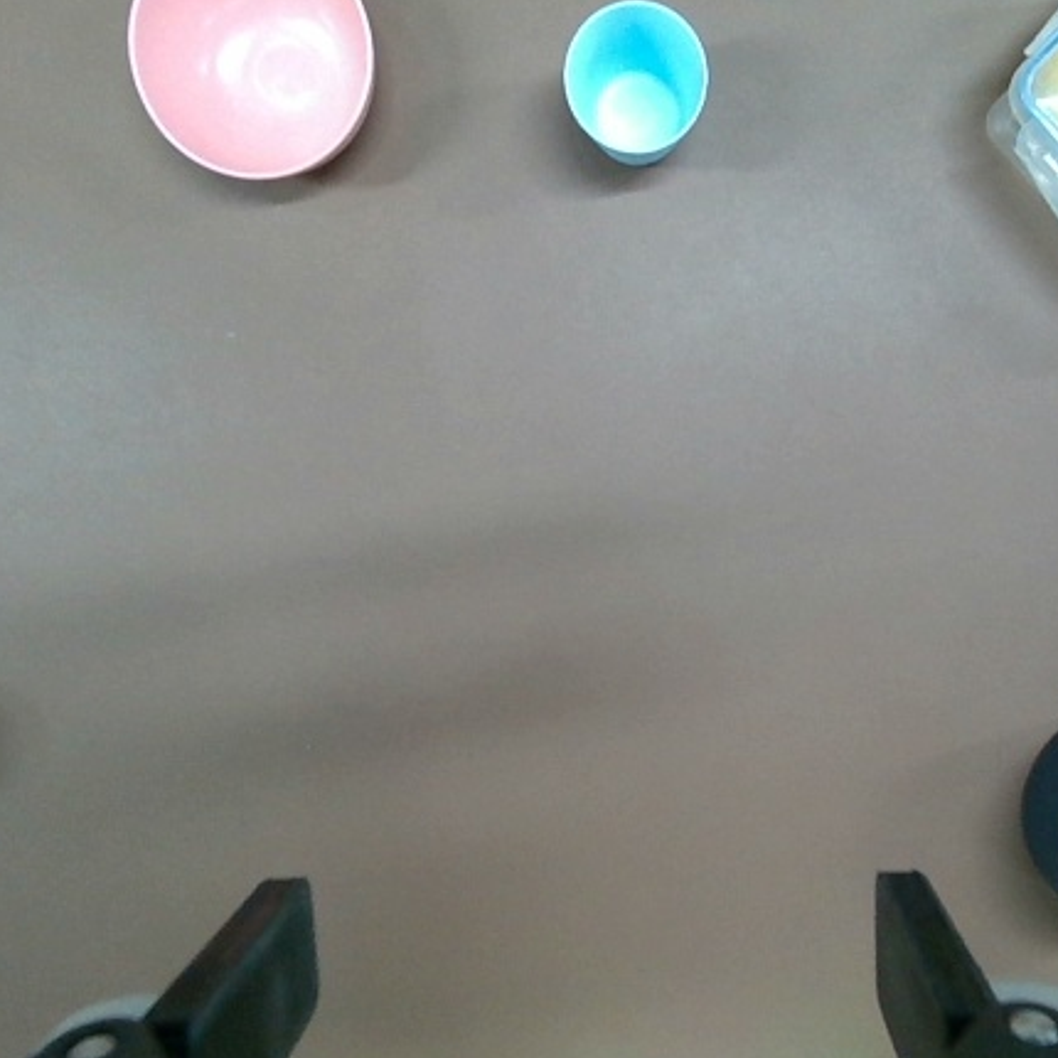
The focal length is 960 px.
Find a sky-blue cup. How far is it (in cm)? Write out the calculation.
Position in the image: (638, 75)
Endpoints: (583, 23), (689, 130)
Apparent size = √((689 - 583)² + (130 - 23)²) = 151 px
Real size ≈ 8.3 cm
Distance = focal length · real size / apparent size = 960 · 8.3 / 151 = 52.8 cm
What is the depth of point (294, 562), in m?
0.625
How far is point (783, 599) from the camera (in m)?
0.635
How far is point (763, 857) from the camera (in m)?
0.667
